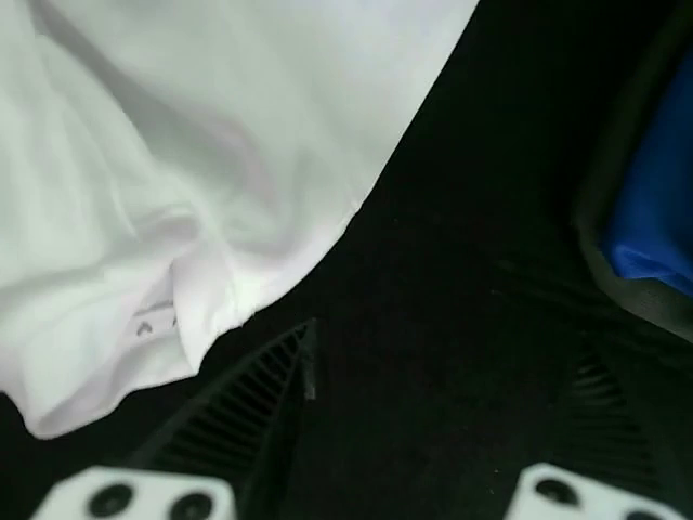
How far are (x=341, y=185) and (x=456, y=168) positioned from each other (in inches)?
1.75

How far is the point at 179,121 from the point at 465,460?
164 mm

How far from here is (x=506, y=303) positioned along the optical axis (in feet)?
0.618

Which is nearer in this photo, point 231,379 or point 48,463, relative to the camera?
point 231,379

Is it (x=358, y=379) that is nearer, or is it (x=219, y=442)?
(x=219, y=442)

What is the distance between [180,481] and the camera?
0.243 ft

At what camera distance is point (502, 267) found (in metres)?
0.187

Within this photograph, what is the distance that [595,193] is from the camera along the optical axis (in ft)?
0.564

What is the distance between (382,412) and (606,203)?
109 mm

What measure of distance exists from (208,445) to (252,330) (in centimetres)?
8.3

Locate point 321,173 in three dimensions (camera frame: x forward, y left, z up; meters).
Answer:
(0.168, 0.007, 0.027)

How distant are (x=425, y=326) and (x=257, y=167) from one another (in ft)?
0.279

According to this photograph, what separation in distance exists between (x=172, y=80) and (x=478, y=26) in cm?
10.8

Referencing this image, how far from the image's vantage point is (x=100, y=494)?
0.072 meters

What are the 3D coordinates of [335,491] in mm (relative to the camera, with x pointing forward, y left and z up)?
(189, 2, -91)

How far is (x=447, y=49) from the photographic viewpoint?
177mm

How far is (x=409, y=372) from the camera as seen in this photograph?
0.187m

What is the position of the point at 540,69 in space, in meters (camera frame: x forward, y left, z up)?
(0.181, -0.073, 0.067)

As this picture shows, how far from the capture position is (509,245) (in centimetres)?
18.6

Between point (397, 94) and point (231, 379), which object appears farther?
point (397, 94)

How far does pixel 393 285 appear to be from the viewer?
7.22 inches
